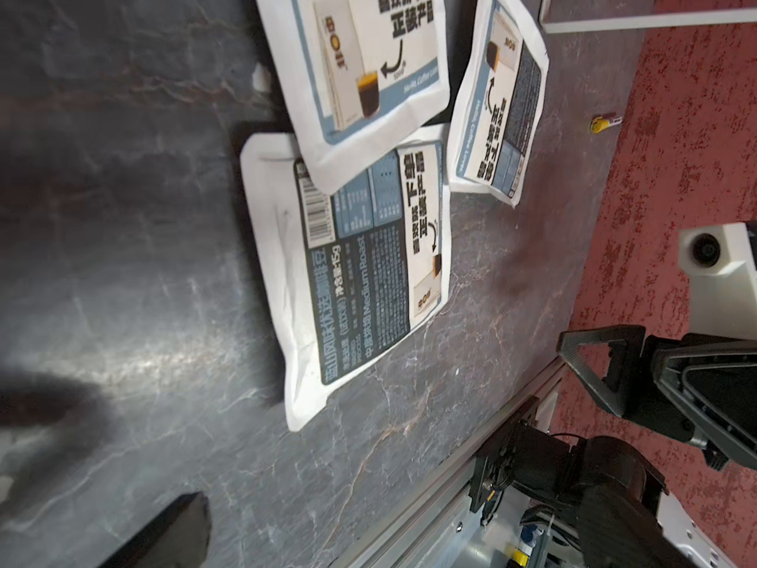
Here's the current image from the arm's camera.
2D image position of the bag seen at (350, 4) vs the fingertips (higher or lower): higher
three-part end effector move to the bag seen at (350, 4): 13 mm left / 107 mm up / 80 mm forward
